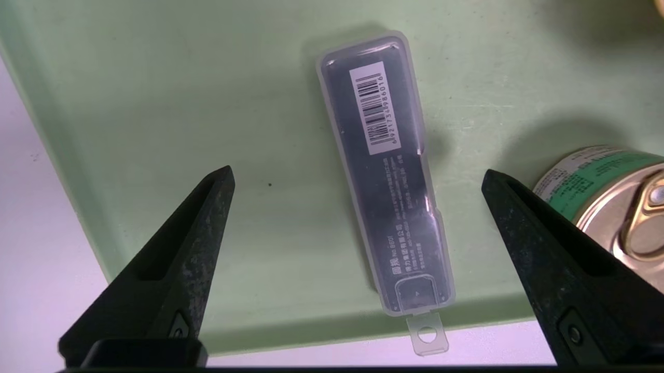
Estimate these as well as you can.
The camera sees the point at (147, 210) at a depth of 16.4 cm.
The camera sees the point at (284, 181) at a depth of 15.7 cm.
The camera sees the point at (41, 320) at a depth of 19.0 cm.
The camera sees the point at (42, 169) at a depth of 16.0 cm.
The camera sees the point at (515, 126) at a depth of 14.5 cm.
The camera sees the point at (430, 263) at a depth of 15.2 cm.
